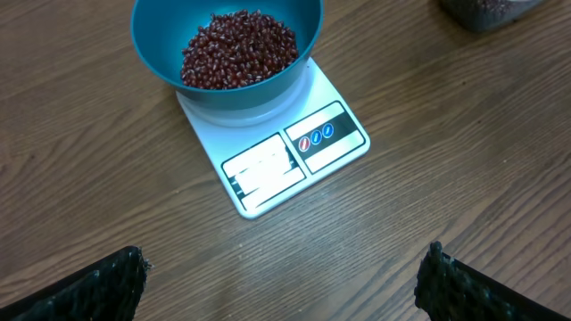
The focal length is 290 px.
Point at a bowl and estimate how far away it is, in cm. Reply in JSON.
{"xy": [167, 20], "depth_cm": 28.4}
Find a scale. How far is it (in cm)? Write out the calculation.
Pixel: (278, 144)
Edges: (210, 159), (335, 89)
Apparent span = sqrt((335 - 210)**2 + (159 - 89)**2) = 143 px
Actual span ~ 15.1 cm
Distance = focal length * actual span / apparent span = 290 * 15.1 / 143 = 30.6 cm
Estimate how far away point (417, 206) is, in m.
0.290
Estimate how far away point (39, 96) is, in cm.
34.9
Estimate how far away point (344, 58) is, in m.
0.353
